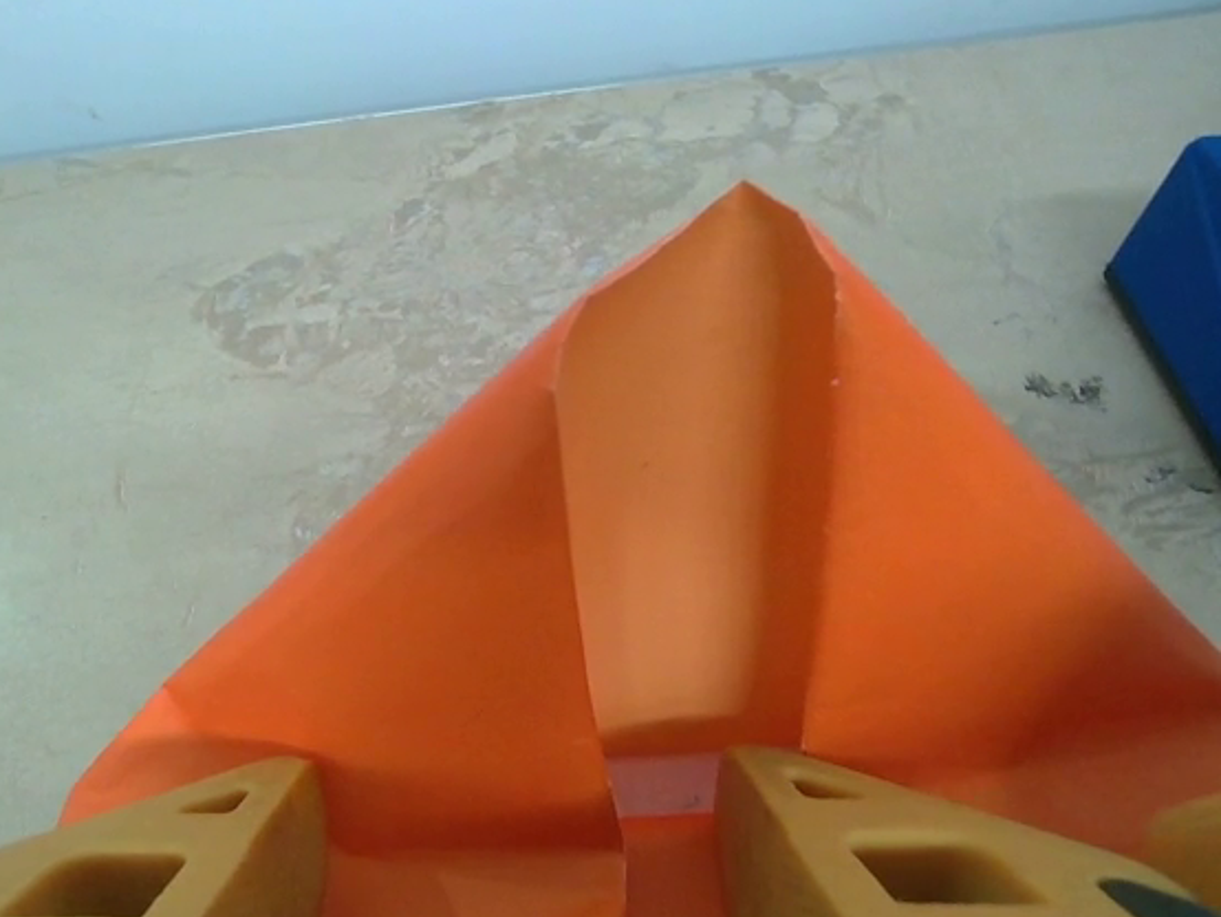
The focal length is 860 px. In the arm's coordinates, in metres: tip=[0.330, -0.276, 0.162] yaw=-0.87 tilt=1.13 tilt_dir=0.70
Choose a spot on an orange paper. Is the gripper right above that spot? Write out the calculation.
Orange paper: pixel (728, 516)
Where the gripper would land: (514, 790)
Gap right in the image ≈ 0.022 m
Gap up in the image ≈ 0.020 m
Image right, in the arm's axes = (cos(yaw), sin(yaw)) = (cos(-0.87), sin(-0.87)) = (0.645, -0.764)
Image up, in the arm's axes = (-sin(yaw), cos(yaw)) = (0.764, 0.645)
Move = gap right · image right + gap up · image up = 0.022 · (0.645, -0.764) + 0.020 · (0.764, 0.645) = (0.029, -0.004) m
New position = tip + move = (0.330, -0.276) + (0.029, -0.004) = (0.359, -0.280) m
Distance to move = √(0.029² + (-0.004)²) = 0.029 m
Lined up (within 0.02 m)? 0.029 ≥ 0.02, so no
